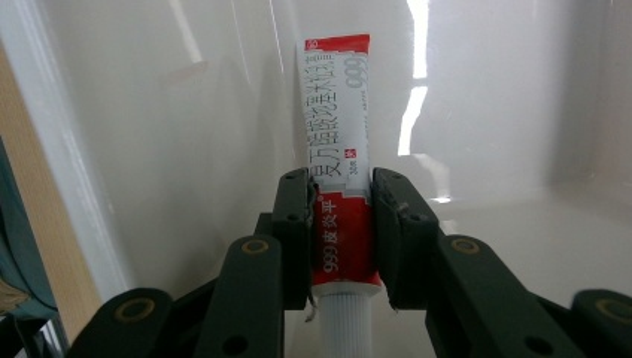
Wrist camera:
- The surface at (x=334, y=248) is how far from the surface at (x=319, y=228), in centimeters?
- About 0.7 centimeters.
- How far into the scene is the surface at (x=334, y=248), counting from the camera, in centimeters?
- 9.4 centimeters or so.
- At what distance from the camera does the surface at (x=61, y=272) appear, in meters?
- Roughly 0.206 meters from the viewpoint.
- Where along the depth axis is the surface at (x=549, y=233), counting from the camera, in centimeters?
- The camera is 17.4 centimeters from the surface at (x=549, y=233).
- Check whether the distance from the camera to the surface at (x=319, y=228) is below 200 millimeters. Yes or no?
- Yes.
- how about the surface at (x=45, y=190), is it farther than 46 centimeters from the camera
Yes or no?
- No.
